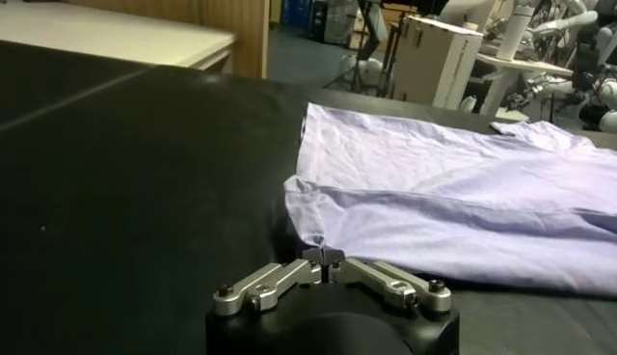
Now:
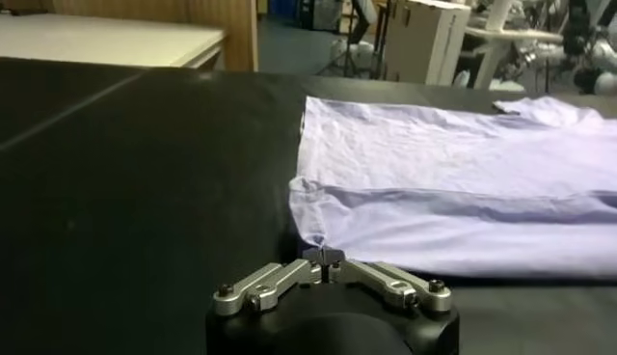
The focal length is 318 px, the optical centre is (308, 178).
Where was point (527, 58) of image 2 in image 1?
[534, 89]
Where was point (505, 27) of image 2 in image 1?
[516, 57]
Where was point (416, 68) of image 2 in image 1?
[424, 89]
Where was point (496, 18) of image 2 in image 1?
[507, 48]
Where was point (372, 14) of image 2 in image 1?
[383, 33]
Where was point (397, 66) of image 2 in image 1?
[405, 85]
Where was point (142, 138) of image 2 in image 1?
[136, 137]
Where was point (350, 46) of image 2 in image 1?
[359, 62]
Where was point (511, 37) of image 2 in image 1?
[520, 67]
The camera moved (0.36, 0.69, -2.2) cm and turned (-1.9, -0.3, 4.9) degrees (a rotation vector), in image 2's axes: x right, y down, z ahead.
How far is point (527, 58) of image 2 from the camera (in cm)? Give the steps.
Same point in image 1: (534, 89)
Lens distortion: small
Corrected for the turn = (534, 89) rotated by (1.9, 0.3, -4.9) degrees = (530, 58)
Parallax in x = 530 − 527 = 3 px, too small to triangulate
Depth ≈ 195.4 cm
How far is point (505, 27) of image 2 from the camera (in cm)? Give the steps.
Same point in image 1: (516, 57)
Lens distortion: small
Corrected for the turn = (516, 57) rotated by (1.9, 0.3, -4.9) degrees = (510, 27)
Parallax in x = 510 − 505 = 5 px, too small to triangulate
Depth ≈ 132.3 cm
